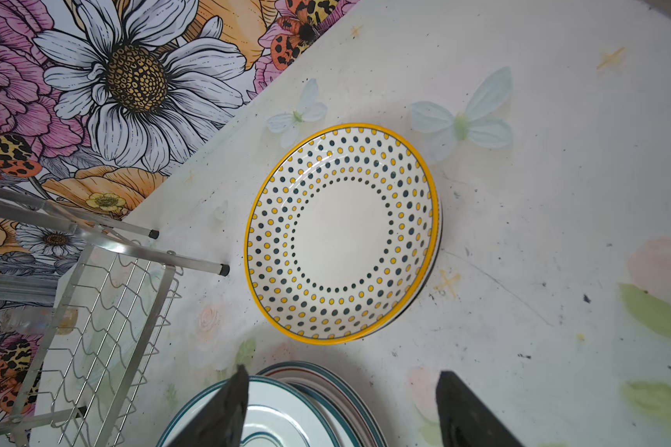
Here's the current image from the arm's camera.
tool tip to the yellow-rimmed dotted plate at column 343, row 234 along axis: 20 cm
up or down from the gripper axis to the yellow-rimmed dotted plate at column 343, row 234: down
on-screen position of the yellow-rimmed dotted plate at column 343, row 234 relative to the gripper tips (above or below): above
